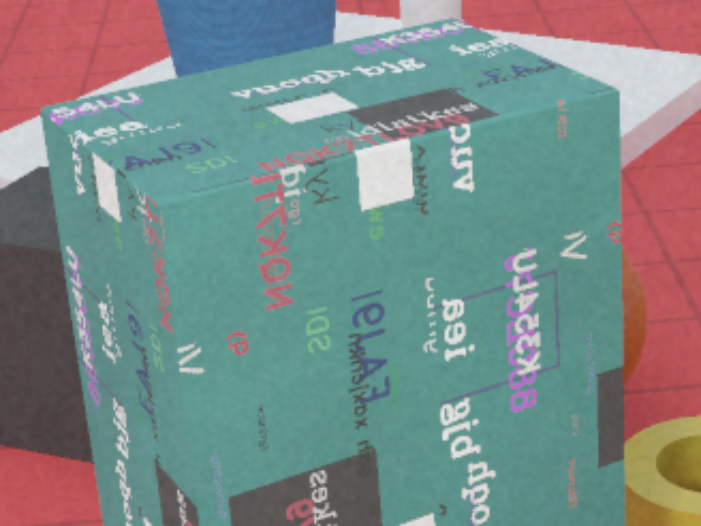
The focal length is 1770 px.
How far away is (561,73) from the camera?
346 millimetres

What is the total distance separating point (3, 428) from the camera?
55.8 cm

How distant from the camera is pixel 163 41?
0.96 meters

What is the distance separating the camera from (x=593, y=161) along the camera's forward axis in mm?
339

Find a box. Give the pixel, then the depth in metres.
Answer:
(357, 411), 0.333 metres

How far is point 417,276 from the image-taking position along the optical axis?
12.94 inches

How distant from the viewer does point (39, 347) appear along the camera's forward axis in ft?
1.76

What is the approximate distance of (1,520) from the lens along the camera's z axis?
521 mm

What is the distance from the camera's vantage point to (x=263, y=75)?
0.36 m
